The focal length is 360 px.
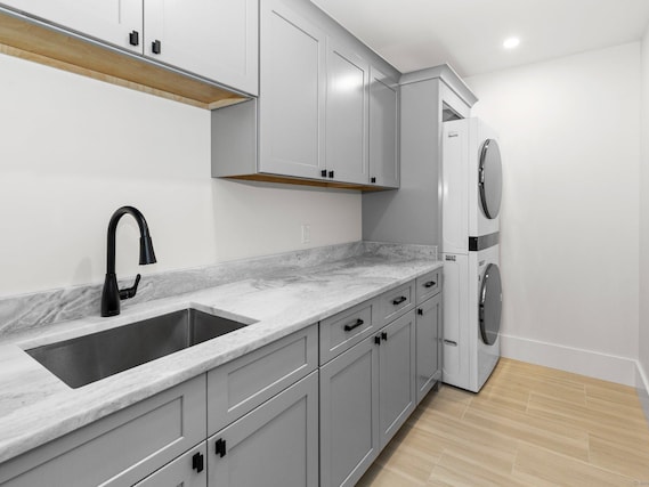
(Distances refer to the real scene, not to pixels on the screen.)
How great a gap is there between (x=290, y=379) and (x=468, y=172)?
1.88 meters

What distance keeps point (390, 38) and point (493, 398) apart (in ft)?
8.34

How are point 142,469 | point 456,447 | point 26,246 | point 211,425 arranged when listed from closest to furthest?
point 142,469
point 211,425
point 26,246
point 456,447

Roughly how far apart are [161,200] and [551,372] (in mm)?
3064

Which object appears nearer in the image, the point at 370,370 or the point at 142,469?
the point at 142,469

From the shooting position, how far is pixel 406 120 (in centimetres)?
262

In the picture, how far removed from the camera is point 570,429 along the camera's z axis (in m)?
2.11

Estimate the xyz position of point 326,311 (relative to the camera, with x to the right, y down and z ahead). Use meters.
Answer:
(0.01, 0.25, 1.32)

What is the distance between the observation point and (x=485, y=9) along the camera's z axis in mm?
2115

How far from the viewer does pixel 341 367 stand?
1443mm

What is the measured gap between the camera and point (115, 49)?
111 centimetres

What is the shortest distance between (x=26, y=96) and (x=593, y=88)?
3.40 meters

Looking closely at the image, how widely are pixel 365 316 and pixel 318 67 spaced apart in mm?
1270

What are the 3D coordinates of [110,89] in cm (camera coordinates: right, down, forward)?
(-80, -58, 137)

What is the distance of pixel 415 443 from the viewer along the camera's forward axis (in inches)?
78.7

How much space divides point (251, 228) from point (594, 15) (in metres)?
2.45

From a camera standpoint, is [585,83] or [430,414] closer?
[430,414]

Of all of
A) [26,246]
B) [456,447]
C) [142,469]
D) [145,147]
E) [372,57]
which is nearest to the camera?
[142,469]

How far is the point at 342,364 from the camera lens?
1446 mm

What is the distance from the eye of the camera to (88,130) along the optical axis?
1314 mm

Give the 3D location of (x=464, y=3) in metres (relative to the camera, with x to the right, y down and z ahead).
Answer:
(0.80, -1.37, 2.06)

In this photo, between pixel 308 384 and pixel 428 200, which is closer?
pixel 308 384

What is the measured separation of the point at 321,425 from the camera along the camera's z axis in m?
1.34
